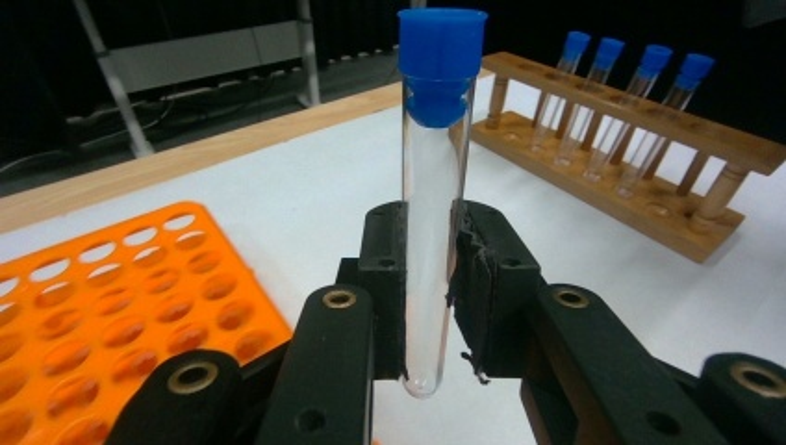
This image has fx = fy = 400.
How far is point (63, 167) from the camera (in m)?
1.498
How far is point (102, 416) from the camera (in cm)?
15.6
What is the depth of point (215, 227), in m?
0.244
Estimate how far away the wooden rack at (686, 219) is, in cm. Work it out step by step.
Physical size ≈ 21.4 cm
Opposite edges: (487, 118), (728, 199)
Size in pixels = √((728 - 487)² + (199 - 118)²) = 254 px
Depth = focal length × physical size / size in pixels = 400 × 21.4 / 254 = 33.7 cm
